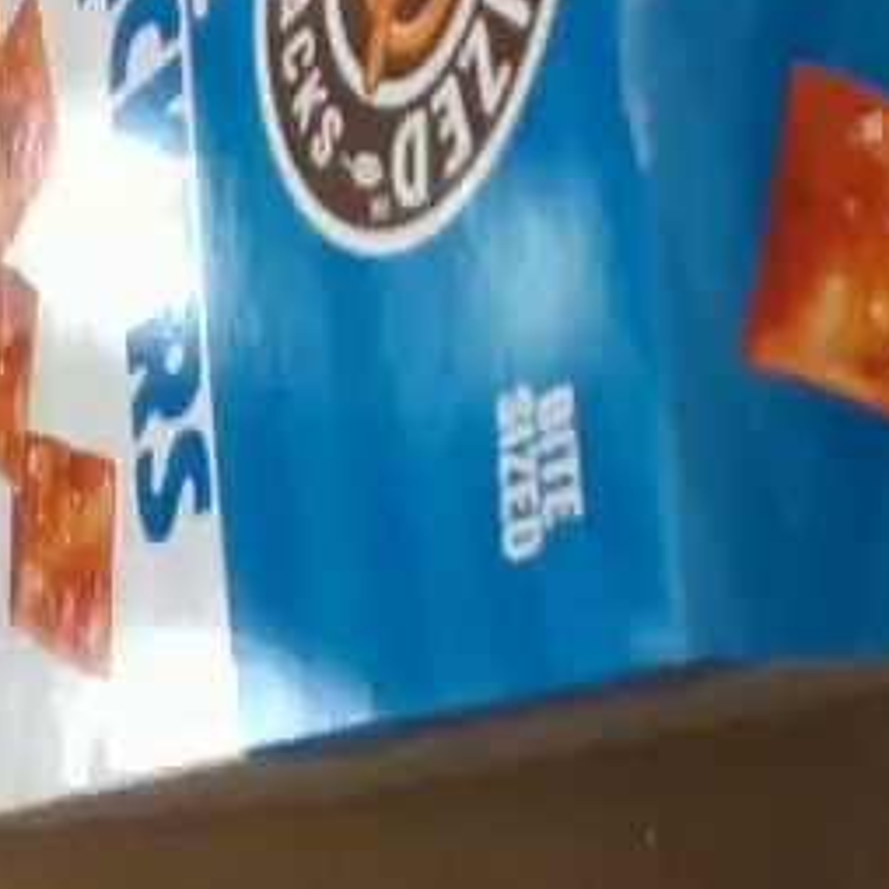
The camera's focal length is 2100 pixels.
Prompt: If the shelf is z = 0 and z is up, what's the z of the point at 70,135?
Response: 9.9 centimetres

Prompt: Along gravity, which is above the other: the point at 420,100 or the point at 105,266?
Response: The point at 420,100

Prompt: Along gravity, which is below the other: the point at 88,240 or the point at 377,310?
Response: The point at 88,240

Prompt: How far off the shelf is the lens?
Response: 33.3 centimetres

